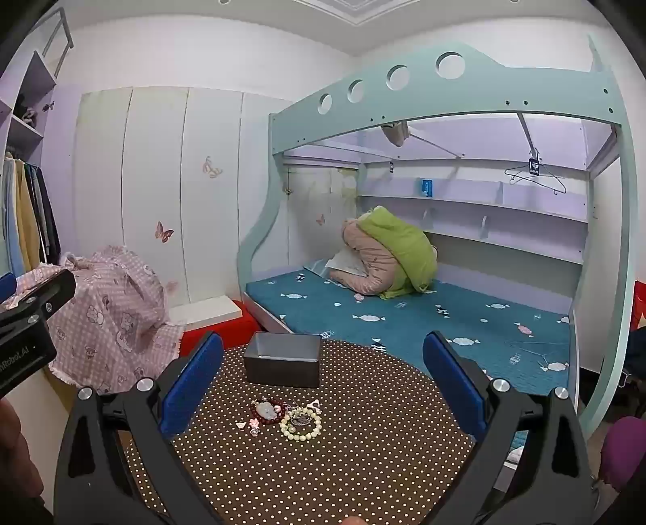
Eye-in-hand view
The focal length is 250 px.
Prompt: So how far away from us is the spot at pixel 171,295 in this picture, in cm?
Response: 141.8cm.

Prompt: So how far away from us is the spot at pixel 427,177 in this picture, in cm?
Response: 171.6cm.

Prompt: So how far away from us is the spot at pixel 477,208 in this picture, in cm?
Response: 141.0cm.

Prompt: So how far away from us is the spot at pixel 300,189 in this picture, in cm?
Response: 186.7cm.

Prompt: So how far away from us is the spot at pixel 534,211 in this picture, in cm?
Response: 103.6cm.

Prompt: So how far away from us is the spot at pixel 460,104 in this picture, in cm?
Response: 60.4cm.

